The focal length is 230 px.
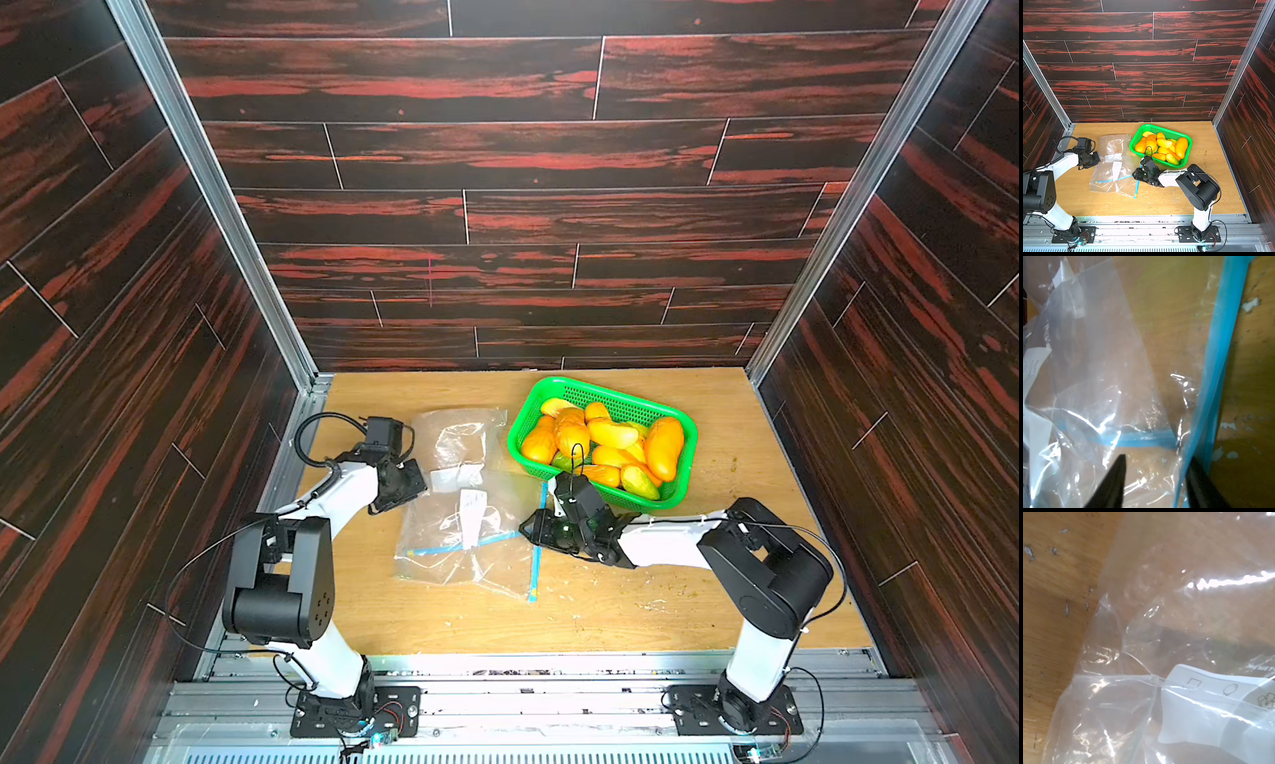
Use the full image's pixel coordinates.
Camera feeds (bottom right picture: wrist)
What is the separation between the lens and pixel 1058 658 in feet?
0.417

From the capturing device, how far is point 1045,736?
122 millimetres

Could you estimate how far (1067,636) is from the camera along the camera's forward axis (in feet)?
0.425

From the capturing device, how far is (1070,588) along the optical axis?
13.1 centimetres

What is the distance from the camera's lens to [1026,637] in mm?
120

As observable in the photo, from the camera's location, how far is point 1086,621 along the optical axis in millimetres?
135

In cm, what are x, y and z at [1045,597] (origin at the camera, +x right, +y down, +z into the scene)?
(-5.7, -2.1, 12.5)

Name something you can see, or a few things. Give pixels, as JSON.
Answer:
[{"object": "white label", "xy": [1234, 720]}]

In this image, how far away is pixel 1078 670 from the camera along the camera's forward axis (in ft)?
0.433

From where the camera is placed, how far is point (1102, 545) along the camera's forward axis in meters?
0.140
